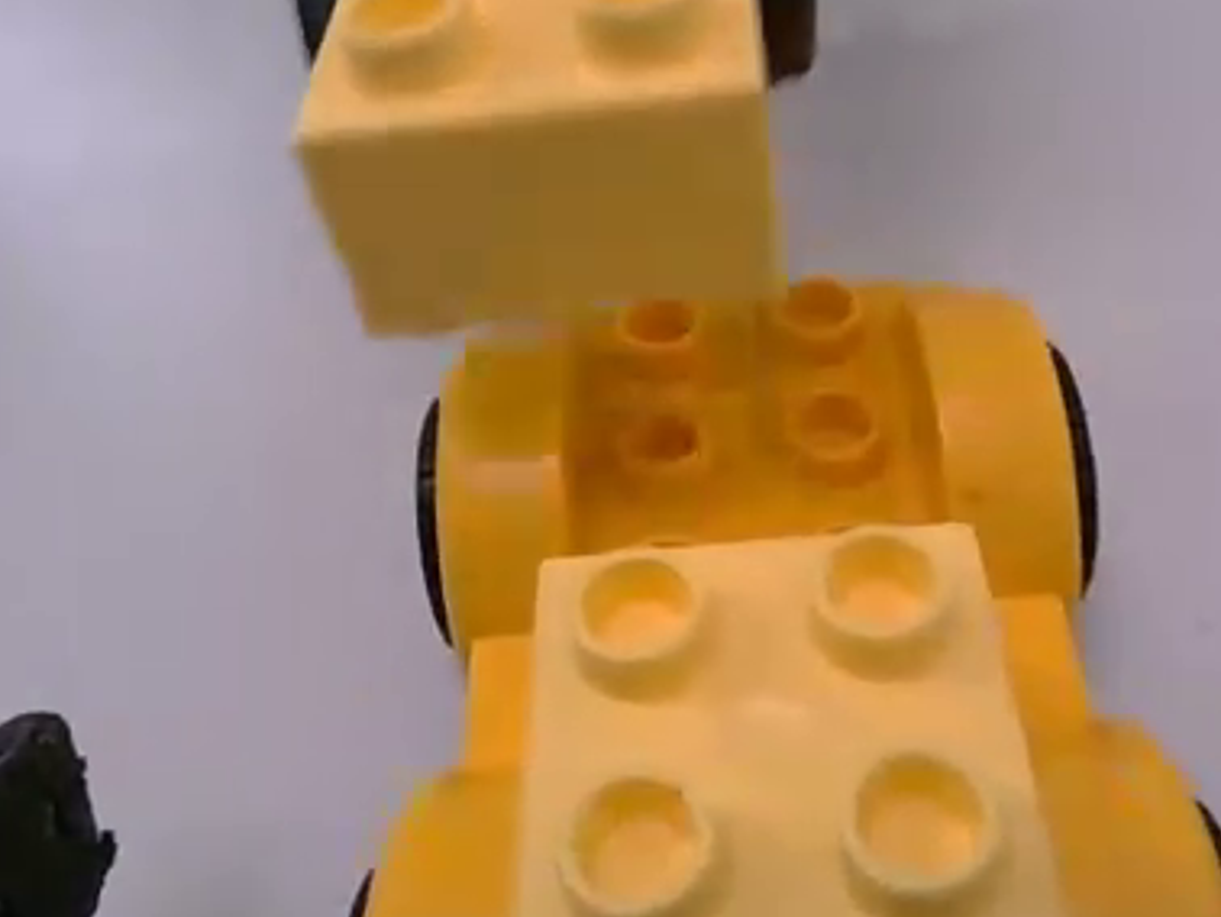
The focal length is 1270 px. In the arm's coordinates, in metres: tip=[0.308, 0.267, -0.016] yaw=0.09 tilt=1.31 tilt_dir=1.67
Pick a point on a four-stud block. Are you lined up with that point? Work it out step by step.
Four-stud block: pixel (544, 140)
Going straight down, the gripper lands at: (711, 779)
Gap right in the image ≈ -0.008 m
Gap up in the image ≈ 0.024 m
Image right, in the arm's axes = (cos(yaw), sin(yaw)) = (cos(0.09), sin(0.09)) = (0.996, 0.090)
Image up, in the arm's axes = (-sin(yaw), cos(yaw)) = (-0.090, 0.996)
Move = gap right × image right + gap up × image up = -0.008 × (0.996, 0.090) + 0.024 × (-0.090, 0.996) = (-0.010, 0.023) m
Goal = tip + move = (0.308, 0.267) + (-0.010, 0.023) = (0.298, 0.290) m
Distance to move = √((-0.010)² + 0.023²) = 0.025 m
Lined up (within 0.02 m)? 0.025 ≥ 0.02, so no
